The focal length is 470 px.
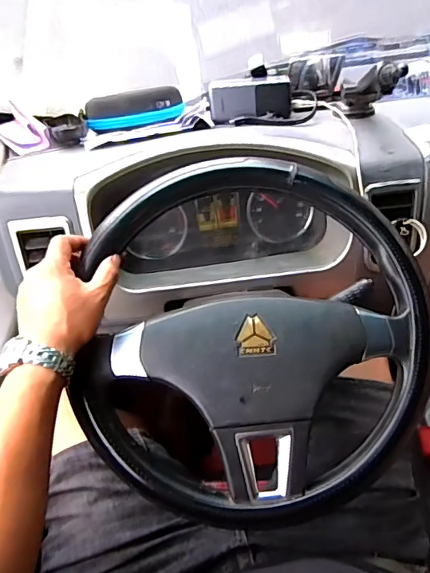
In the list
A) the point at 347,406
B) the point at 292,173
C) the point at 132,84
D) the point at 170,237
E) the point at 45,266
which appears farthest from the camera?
the point at 132,84

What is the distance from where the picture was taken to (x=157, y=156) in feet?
2.179

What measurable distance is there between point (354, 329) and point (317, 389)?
7.8 cm

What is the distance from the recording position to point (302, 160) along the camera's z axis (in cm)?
66.0

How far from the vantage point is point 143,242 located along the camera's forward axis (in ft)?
2.460

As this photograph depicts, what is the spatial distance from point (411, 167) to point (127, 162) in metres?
0.383

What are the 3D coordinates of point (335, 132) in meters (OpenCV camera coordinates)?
(0.177, -0.221, 0.706)

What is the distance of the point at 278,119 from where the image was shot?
768mm

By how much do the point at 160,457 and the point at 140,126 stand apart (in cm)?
50.3

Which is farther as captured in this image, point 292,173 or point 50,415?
point 292,173

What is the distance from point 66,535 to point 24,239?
0.385 metres

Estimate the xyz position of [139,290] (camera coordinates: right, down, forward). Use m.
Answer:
(-0.109, 0.007, 0.694)

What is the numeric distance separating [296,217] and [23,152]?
0.439 meters

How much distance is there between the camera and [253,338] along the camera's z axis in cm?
51.3

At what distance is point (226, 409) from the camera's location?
1.604 feet

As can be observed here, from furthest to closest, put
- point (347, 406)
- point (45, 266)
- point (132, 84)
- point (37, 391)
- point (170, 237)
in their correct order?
point (132, 84), point (170, 237), point (347, 406), point (45, 266), point (37, 391)

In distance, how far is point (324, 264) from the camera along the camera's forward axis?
68.9cm

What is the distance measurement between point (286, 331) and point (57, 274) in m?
0.246

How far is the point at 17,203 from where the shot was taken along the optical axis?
2.074 feet

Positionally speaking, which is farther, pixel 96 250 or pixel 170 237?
pixel 170 237

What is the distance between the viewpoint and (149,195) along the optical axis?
547 mm

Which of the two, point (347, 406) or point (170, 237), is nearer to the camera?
point (347, 406)

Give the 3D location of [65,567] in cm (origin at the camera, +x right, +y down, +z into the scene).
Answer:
(-18.6, 34.7, 55.6)
